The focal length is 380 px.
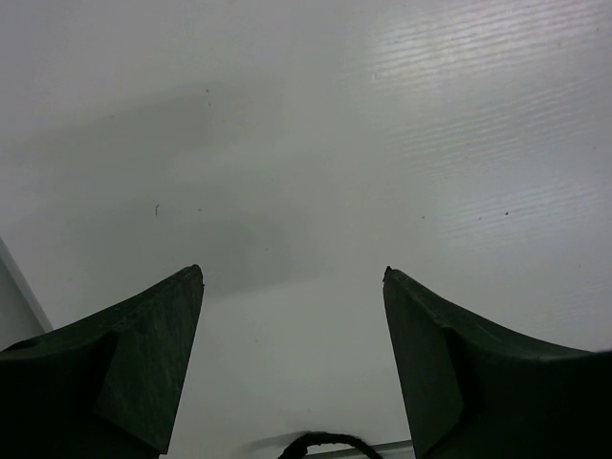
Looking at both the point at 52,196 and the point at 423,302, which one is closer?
the point at 423,302

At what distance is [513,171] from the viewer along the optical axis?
261mm

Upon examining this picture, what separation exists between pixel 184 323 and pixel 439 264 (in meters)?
0.215

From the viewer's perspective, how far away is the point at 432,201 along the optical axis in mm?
271

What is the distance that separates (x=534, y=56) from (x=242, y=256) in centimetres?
24.1

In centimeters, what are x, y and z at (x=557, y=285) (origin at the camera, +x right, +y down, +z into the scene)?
(19.5, 4.4, 29.2)

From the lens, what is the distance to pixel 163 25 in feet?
0.757

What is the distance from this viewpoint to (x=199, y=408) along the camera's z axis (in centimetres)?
35.2

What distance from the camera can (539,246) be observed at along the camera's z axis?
28.0 cm

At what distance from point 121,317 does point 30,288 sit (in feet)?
0.961

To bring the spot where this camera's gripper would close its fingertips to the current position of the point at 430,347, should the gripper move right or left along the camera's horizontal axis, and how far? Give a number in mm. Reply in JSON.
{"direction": "right", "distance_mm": 37}

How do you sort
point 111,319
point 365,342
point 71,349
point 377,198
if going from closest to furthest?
point 71,349
point 111,319
point 377,198
point 365,342

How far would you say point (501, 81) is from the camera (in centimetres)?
24.0

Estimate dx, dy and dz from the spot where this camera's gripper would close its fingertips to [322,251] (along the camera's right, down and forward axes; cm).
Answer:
(1.7, -0.2, 13.9)

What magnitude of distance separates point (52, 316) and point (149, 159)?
0.572 ft

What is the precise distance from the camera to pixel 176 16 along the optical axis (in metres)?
0.229

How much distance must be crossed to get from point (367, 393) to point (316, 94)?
0.849ft

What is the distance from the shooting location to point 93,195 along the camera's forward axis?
278 mm

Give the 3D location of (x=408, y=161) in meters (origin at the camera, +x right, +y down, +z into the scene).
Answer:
(0.069, -0.048, 0.261)

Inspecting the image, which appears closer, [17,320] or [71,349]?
[71,349]

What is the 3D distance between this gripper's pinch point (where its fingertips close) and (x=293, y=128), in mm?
138

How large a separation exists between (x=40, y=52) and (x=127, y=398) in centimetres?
25.3

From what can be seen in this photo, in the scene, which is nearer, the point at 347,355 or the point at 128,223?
the point at 128,223

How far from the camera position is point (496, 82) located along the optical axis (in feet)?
0.790

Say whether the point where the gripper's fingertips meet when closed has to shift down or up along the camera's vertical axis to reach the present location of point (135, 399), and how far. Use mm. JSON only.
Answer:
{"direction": "down", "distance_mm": 23}

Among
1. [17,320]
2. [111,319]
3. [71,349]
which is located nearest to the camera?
[71,349]

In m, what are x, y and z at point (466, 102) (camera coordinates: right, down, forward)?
(0.103, -0.084, 0.246)
